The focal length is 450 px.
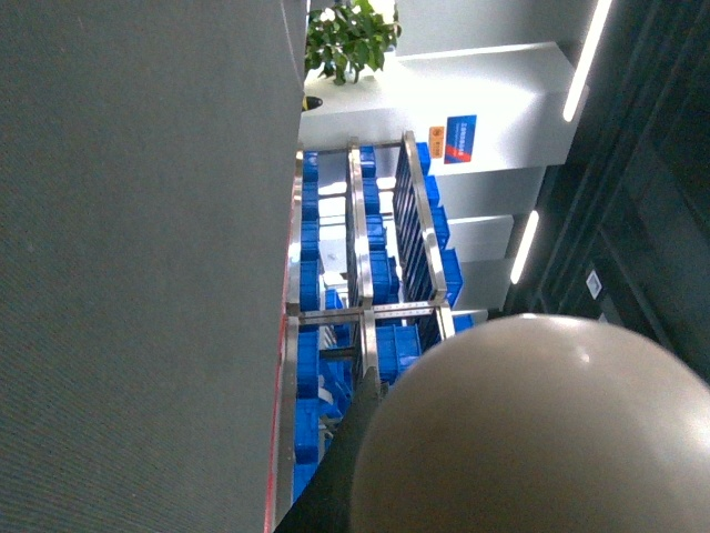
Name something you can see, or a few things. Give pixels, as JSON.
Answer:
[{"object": "steel rack", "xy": [365, 258]}]

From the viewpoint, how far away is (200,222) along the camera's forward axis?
0.431 m

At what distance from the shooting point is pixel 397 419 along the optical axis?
8.1 centimetres

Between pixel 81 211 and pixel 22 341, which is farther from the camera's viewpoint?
pixel 81 211

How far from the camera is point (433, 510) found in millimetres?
69

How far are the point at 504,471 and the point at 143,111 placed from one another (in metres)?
0.352

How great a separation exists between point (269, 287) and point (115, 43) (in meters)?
0.456

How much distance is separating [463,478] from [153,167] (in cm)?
34.1

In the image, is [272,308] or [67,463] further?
[272,308]

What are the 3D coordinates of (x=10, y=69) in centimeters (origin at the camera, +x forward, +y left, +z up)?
(20.4, 16.3, 9.5)

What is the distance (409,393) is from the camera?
0.082 meters

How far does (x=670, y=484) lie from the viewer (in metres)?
0.062

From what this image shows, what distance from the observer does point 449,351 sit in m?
0.085

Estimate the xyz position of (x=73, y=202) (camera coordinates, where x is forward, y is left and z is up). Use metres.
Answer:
(0.241, 0.158, 0.039)

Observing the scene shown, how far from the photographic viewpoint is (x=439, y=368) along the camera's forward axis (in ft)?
0.269

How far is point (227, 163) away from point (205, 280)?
17.4 cm

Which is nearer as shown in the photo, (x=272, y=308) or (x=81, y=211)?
(x=81, y=211)

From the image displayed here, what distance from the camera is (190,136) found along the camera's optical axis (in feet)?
1.372
